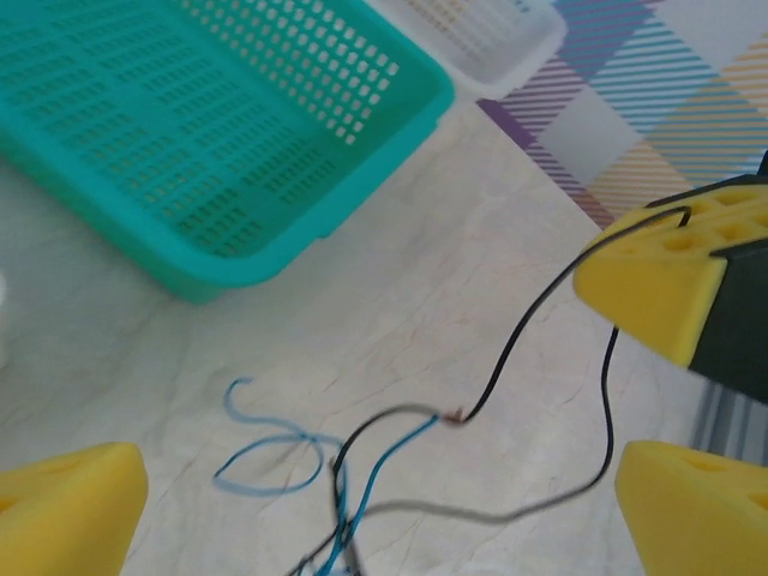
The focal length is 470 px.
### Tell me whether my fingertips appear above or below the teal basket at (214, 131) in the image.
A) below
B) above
A

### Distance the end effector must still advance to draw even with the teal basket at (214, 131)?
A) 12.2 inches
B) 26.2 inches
A

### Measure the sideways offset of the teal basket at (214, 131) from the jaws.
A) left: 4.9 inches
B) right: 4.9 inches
A

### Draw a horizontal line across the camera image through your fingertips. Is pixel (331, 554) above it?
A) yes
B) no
B

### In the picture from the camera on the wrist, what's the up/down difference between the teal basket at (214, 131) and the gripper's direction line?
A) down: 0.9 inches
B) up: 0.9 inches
B

